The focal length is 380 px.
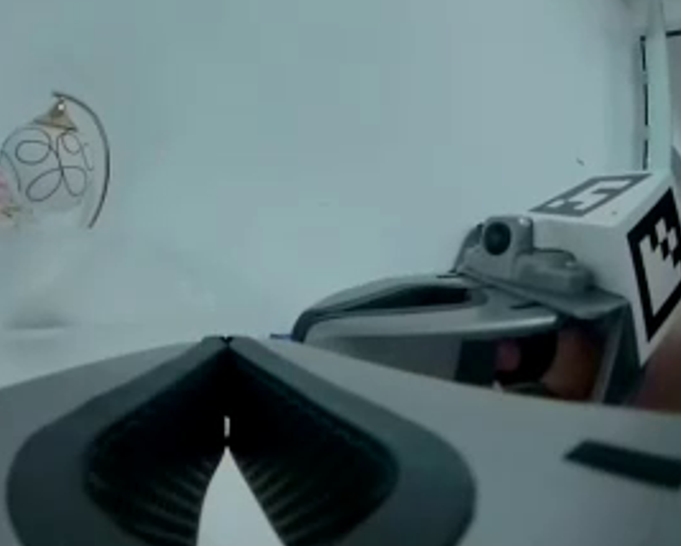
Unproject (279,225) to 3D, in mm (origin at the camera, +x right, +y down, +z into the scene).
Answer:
(-119, -91, 768)

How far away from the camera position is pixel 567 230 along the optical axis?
0.639ft

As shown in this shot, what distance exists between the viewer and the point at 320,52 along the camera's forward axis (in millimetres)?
714

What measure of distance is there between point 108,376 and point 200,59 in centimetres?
66.2

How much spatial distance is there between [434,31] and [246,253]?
0.743 meters

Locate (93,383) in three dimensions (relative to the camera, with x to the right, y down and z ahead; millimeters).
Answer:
(-53, 29, 78)

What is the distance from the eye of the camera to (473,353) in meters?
0.156

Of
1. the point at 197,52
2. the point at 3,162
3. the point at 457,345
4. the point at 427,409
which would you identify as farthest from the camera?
the point at 197,52

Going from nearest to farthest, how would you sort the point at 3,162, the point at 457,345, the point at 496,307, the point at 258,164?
the point at 457,345 → the point at 496,307 → the point at 3,162 → the point at 258,164

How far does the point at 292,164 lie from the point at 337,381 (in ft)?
2.286

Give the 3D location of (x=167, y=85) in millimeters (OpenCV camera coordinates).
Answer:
(-290, -314, 556)

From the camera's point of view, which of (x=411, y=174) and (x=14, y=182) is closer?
(x=14, y=182)

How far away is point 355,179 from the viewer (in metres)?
0.850

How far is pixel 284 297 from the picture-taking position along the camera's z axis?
32.38 inches

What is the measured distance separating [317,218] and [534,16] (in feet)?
3.682

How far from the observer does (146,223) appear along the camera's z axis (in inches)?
23.98

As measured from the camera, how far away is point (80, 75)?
0.465 m

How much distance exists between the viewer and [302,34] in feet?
2.231

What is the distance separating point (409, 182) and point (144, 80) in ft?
2.153

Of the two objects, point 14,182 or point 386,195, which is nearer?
point 14,182

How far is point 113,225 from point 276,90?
40.4 centimetres

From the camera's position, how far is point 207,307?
0.727m
